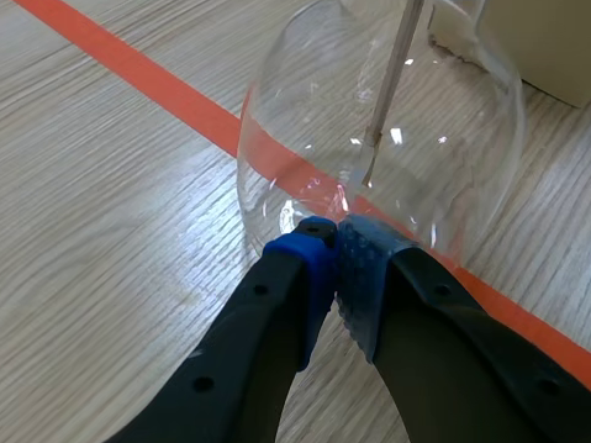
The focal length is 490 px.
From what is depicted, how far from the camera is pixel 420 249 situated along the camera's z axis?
0.346 feet

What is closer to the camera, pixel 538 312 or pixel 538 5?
pixel 538 312

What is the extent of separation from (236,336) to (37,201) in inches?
6.33

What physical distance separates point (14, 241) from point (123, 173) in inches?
2.02

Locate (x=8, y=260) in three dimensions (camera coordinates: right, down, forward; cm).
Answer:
(-11.1, 1.5, 18.7)

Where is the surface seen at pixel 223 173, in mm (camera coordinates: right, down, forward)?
(-32, -22, 218)

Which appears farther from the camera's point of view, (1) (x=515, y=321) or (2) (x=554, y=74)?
(2) (x=554, y=74)

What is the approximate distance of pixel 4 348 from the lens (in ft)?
0.552

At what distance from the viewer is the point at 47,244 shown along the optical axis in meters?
0.192

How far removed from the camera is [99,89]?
24.3 centimetres

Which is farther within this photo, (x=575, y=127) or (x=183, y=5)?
(x=183, y=5)

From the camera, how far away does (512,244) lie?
0.209 m

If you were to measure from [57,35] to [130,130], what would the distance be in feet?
0.288

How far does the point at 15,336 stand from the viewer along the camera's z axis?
171 mm

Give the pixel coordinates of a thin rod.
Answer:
(395,62)

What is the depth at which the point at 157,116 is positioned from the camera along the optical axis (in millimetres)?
235

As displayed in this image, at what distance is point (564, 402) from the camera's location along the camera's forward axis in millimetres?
64
